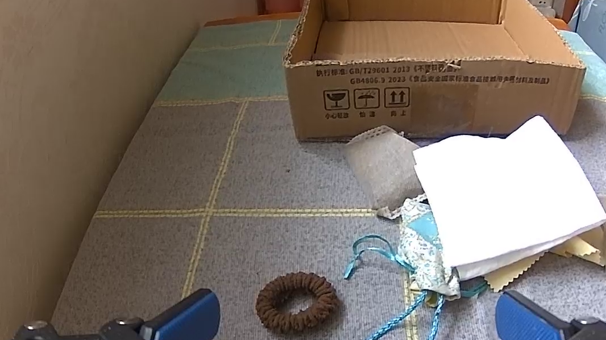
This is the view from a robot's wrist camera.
Suppose you set the brown scrunchie and the white cloth @ (532, 197) one over the other. Which one could fully conceal the other beneath it, the white cloth @ (532, 197) or the brown scrunchie?

the white cloth

If a short strip of tape had to go all the way around its width, which is it less likely to reach around, the brown scrunchie or the white cloth @ (532, 197)?

the white cloth

